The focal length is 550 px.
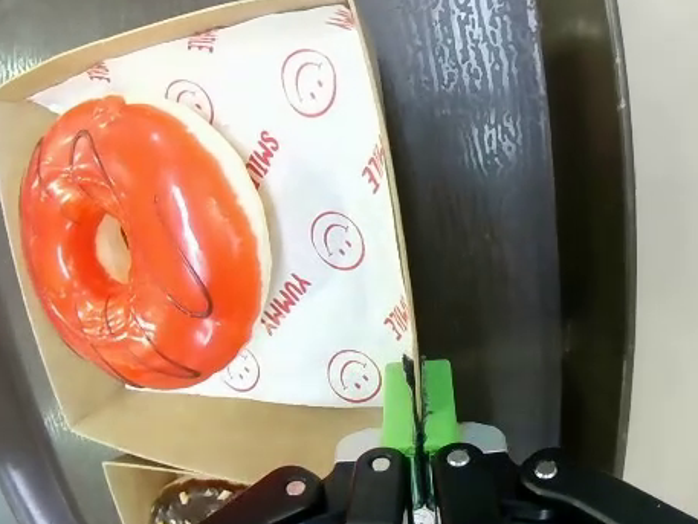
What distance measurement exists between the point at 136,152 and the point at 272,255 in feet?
0.161

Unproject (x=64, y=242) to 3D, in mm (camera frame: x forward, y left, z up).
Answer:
(150, 84, 5)

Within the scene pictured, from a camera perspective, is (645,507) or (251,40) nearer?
(645,507)

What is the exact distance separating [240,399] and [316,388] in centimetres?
3.1

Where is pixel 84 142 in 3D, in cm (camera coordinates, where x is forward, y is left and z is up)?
(14.0, 7.4, 3.2)

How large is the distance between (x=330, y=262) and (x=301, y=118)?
0.133ft

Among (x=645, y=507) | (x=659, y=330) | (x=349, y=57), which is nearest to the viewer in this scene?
(x=645, y=507)

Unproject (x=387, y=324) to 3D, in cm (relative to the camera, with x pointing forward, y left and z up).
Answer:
(15.8, -1.1, -1.8)

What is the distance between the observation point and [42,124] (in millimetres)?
170

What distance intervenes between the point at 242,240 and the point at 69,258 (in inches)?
2.32

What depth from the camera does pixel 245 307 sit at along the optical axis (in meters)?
0.141

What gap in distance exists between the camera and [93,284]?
15.2 cm

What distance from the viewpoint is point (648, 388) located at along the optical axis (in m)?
0.403

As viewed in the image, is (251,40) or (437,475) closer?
(437,475)

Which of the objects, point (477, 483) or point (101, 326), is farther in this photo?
point (101, 326)

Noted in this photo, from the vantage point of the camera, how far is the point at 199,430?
18.3 cm

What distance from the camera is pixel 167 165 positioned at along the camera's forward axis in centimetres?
13.1

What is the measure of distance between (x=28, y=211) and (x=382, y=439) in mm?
125

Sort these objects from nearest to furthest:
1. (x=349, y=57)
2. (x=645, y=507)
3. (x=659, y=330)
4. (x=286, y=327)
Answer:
(x=645, y=507) < (x=349, y=57) < (x=286, y=327) < (x=659, y=330)

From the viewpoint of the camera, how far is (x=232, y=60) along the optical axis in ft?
0.475

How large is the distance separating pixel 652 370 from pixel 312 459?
0.350 m

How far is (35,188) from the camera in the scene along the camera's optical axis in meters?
0.150

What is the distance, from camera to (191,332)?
14.0 cm
